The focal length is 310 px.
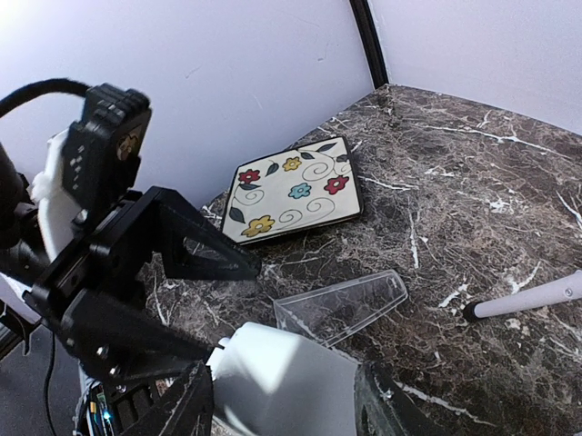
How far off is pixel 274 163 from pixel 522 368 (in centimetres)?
47.9

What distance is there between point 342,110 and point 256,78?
24.0 centimetres

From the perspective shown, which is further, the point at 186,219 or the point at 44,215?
the point at 186,219

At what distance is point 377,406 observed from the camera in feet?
0.23

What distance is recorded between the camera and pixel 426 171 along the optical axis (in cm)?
41.7

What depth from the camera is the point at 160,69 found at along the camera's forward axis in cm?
46.4

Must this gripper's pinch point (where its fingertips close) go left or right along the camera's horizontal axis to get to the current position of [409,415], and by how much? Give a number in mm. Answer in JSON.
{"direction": "right", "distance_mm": 30}

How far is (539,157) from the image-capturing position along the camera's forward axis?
1.134 ft

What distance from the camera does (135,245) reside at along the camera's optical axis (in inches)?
6.72

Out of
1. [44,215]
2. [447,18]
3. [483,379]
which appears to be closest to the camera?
[44,215]

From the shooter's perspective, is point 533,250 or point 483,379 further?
point 533,250

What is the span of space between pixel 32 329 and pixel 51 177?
0.63 m

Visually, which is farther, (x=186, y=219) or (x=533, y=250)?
(x=533, y=250)

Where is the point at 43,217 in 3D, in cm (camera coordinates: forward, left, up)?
(11.9, 11.5, 0.1)

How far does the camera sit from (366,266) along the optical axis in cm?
34.4

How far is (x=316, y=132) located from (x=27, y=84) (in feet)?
1.78

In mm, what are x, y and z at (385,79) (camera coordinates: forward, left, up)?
(700, -256, 348)

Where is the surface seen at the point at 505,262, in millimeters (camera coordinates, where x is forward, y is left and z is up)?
(274, -239, -47)

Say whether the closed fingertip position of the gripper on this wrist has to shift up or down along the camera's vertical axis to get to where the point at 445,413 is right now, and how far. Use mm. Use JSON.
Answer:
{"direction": "down", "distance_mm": 112}

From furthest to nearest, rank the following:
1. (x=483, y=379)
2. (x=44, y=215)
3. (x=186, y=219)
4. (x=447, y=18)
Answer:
(x=447, y=18), (x=483, y=379), (x=186, y=219), (x=44, y=215)

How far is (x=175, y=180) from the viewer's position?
1.827 ft

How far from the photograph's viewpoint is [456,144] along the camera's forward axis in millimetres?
432

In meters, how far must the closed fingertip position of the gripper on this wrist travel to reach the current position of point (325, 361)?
0.02

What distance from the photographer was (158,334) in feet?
0.41

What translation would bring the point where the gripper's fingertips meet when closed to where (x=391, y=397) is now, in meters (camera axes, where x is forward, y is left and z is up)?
(-0.026, -0.027, 0.006)

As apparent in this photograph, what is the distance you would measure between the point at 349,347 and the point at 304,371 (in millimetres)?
210

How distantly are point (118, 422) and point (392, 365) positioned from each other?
32.5cm
